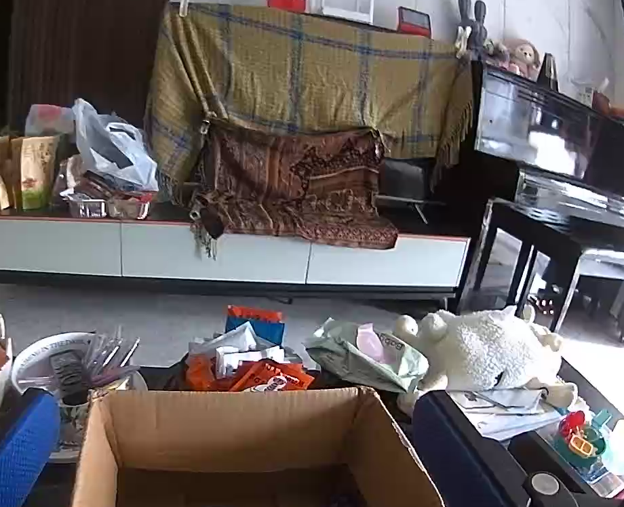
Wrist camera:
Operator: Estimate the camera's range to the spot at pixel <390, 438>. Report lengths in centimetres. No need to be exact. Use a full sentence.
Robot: The camera sees the spot at pixel <390, 438> at a depth of 31 centimetres.
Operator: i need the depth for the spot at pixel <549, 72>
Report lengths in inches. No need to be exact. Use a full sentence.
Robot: The spot at pixel <549, 72> has a depth from the camera of 68 inches.
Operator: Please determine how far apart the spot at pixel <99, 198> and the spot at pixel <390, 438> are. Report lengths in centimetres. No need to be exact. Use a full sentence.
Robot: A string stretched from the spot at pixel <99, 198> to the spot at pixel <390, 438> would measure 127 centimetres.
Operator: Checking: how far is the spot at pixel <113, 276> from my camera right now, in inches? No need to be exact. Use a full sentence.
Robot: The distance from the camera to the spot at pixel <113, 276> is 52 inches.
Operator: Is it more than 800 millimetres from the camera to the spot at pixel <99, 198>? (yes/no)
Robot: yes
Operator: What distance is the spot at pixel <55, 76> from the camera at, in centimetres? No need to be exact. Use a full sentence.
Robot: The range from the camera to the spot at pixel <55, 76> is 137 centimetres.
